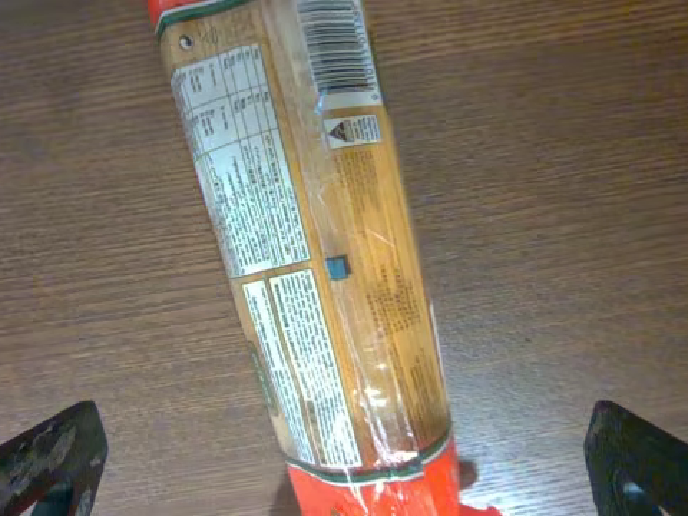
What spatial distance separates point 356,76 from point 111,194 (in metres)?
0.12

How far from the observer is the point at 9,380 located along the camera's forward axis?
208mm

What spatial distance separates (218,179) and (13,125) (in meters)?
0.10

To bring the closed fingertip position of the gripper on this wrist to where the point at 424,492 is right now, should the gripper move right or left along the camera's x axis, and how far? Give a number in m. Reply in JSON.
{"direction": "right", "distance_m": 0.029}

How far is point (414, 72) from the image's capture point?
206 mm

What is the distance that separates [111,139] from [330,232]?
0.11 meters

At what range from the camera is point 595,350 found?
219 mm

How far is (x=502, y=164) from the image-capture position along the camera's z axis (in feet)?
0.69

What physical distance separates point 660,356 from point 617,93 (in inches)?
4.96

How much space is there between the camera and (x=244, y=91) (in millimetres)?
169

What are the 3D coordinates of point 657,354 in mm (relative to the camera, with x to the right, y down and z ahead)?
(151, 47, 220)

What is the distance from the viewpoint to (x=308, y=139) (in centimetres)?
16.9

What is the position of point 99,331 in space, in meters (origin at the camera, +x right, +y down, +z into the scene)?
(-0.109, 0.033, 0.208)

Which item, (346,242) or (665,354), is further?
(665,354)

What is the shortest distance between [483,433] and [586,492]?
6.1cm

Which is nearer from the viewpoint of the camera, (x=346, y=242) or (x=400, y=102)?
(x=346, y=242)

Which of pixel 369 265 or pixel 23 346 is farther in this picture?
pixel 23 346

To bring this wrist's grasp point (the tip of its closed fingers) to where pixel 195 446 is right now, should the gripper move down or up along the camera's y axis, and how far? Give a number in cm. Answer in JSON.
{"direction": "down", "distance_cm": 5.2}

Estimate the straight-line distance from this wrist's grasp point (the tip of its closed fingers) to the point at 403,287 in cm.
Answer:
9.2

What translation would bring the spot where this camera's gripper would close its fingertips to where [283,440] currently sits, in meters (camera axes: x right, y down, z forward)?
(-0.027, 0.042, 0.101)

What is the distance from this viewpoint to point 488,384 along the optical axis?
21.8 centimetres

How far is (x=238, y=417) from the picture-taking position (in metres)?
0.21

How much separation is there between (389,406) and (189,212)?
118mm

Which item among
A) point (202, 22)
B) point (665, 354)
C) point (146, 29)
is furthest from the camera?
point (665, 354)

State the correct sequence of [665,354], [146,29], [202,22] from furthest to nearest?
1. [665,354]
2. [146,29]
3. [202,22]

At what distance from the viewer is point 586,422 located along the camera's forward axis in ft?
0.73

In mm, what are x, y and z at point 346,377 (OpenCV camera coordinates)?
(1, 43, 169)
